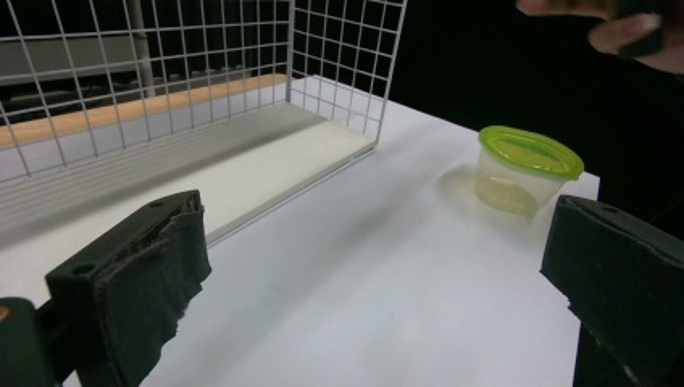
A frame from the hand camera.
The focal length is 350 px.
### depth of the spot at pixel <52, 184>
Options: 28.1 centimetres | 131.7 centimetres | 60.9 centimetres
28.1 centimetres

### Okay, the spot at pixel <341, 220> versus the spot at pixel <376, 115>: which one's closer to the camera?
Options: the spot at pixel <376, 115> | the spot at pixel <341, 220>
the spot at pixel <341, 220>

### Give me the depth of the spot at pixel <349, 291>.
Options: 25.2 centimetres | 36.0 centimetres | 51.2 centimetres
25.2 centimetres

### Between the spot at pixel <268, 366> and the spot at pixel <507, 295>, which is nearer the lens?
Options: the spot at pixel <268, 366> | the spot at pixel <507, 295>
the spot at pixel <268, 366>

